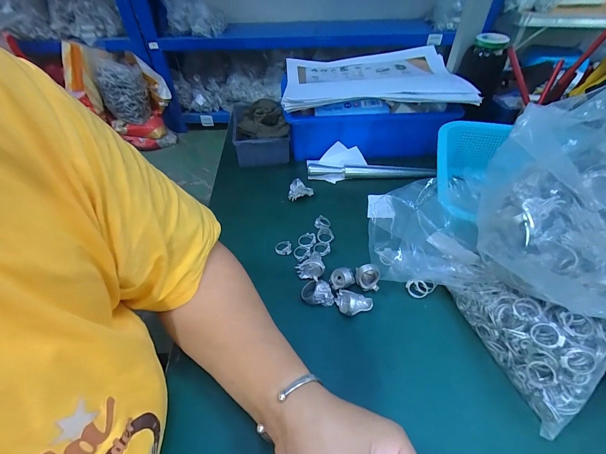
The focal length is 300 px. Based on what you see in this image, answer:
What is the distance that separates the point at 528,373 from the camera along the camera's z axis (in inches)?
10.37

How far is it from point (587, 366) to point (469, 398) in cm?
9.6

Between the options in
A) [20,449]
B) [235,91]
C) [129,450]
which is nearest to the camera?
[20,449]

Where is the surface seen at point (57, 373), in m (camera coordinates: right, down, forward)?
(-0.120, 0.072, 0.147)

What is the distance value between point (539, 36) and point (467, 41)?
4.326 feet

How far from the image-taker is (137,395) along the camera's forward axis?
0.635ft

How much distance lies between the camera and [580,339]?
24.4 centimetres

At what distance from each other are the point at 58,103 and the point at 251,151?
0.37 meters

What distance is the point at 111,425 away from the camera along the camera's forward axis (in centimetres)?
17.4

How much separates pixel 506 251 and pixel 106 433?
330 mm

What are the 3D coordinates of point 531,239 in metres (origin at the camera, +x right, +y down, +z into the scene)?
(0.210, 0.011, 0.275)

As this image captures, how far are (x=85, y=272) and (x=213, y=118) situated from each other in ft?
8.70

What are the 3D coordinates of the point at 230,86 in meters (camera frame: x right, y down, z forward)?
(-0.601, -1.162, 2.482)

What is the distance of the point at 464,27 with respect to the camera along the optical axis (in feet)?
1.59

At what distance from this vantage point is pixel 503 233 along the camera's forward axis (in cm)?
28.3

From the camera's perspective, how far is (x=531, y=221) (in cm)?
27.2

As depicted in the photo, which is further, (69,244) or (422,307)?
(422,307)

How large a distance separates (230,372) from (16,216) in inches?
7.03

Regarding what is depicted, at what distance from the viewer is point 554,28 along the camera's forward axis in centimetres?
133.7

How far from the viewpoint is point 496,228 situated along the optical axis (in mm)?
287

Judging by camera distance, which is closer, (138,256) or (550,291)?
(138,256)

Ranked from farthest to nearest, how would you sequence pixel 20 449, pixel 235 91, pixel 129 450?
pixel 235 91, pixel 129 450, pixel 20 449
